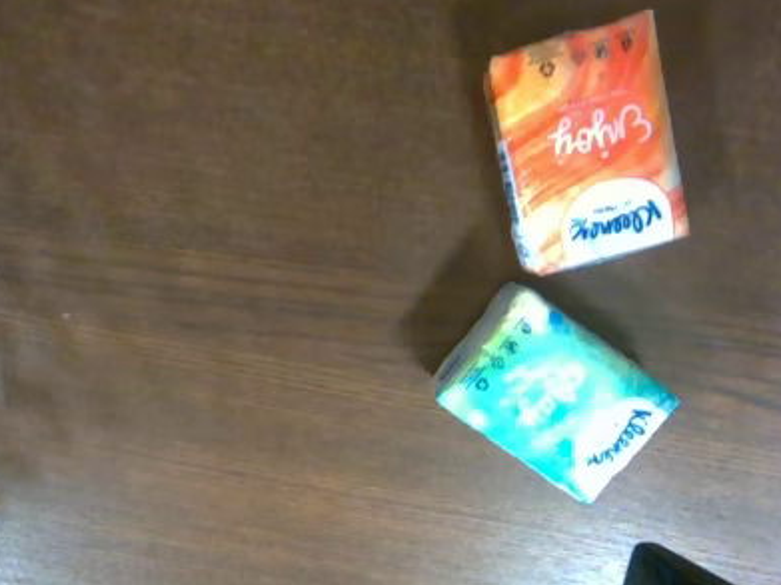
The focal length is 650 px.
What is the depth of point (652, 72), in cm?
20.7
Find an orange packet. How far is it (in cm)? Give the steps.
Position in the image: (576, 94)
Opposite edges: (566, 33), (608, 257)
Apparent span = √((608 − 566)² + (257 − 33)²) = 228 px
Real span ≈ 7.5 cm
Depth = focal length × real span ÷ apparent span = 650 × 7.5 ÷ 228 = 21.4 cm
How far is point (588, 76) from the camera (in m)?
0.209
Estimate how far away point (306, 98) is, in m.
0.245
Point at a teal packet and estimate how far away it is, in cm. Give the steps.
Position in the image: (536, 384)
Opposite edges: (468, 335), (635, 454)
Apparent span = √((635 − 468)² + (454 − 335)²) = 205 px
Real span ≈ 7.6 cm
Depth = focal length × real span ÷ apparent span = 650 × 7.6 ÷ 205 = 24.1 cm
